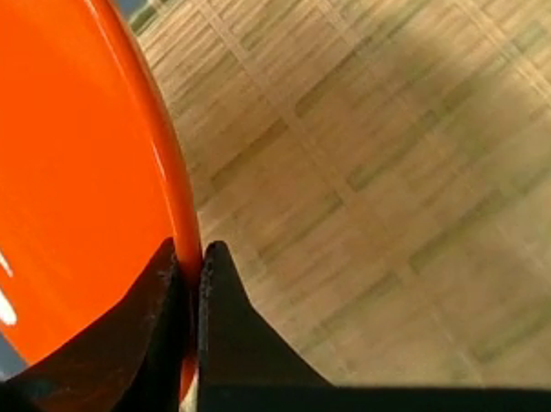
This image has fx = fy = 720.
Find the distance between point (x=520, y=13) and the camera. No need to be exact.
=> 223 mm
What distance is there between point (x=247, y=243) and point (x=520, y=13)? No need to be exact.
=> 123 mm
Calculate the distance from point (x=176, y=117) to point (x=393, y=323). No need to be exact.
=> 115 mm
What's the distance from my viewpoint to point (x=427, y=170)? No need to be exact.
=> 238 mm
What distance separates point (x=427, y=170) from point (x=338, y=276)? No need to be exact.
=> 48 mm
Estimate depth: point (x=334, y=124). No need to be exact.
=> 253 mm
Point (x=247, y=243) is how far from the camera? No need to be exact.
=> 270 mm
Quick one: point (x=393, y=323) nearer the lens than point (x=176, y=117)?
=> yes
